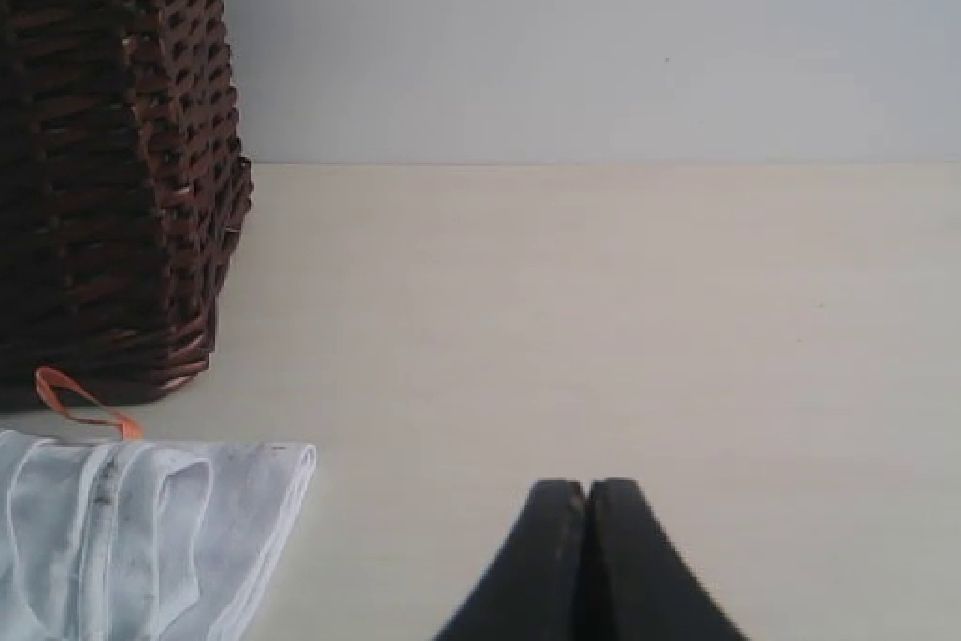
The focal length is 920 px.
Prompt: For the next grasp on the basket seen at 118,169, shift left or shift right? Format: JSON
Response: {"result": "left"}

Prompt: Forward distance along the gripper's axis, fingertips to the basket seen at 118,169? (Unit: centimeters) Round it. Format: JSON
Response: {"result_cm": 28}

